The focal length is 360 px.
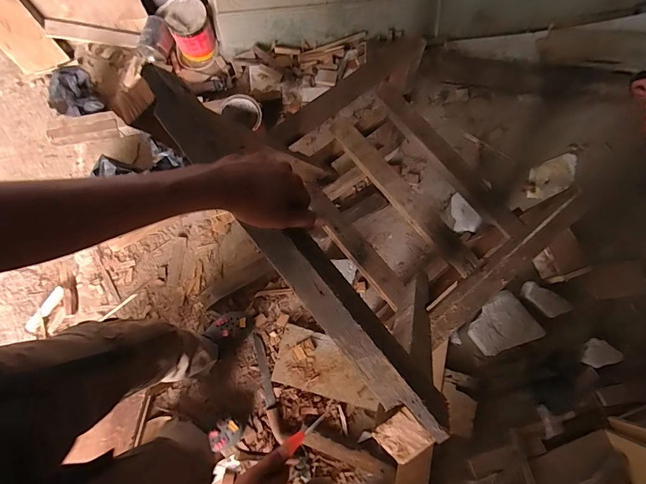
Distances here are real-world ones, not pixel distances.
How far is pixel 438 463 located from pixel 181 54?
5.714ft

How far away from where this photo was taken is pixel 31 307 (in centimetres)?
127.6

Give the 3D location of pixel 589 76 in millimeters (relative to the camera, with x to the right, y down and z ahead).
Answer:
(1080, -670, 1474)

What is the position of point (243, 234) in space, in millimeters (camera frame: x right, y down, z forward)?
(-291, -29, 1322)

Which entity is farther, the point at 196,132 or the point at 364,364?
the point at 196,132

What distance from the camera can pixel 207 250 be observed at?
4.267ft

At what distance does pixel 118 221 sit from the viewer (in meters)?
0.35

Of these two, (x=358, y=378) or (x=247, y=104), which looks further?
(x=247, y=104)

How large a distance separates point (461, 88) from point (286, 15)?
0.74 metres

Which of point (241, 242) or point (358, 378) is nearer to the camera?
point (358, 378)

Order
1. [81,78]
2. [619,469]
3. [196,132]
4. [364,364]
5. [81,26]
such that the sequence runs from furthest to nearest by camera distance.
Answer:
[81,26], [81,78], [619,469], [196,132], [364,364]

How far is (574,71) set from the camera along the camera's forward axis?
1480mm

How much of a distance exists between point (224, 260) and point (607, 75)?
66.31 inches

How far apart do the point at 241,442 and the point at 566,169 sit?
1.51m

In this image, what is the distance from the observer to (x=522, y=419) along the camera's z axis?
46.10 inches

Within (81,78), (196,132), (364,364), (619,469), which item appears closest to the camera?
(364,364)

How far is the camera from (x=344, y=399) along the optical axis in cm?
117.4

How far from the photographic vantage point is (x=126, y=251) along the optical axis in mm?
1291

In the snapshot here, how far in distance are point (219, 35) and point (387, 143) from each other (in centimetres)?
77.8

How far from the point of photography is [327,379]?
46.26 inches

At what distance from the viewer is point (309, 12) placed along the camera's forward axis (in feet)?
4.60

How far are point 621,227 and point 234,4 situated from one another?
1694 millimetres

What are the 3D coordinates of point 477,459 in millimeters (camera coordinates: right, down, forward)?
(482, 679, 1134)
